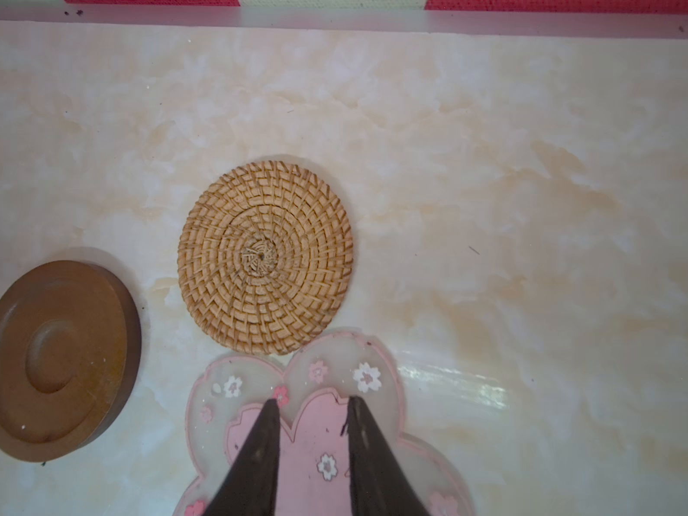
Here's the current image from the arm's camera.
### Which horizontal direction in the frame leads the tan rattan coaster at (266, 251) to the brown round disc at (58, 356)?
left

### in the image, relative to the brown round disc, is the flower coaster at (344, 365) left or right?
right

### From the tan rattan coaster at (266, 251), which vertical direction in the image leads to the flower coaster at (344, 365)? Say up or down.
down

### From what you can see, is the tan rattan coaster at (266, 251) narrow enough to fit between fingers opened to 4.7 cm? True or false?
False.

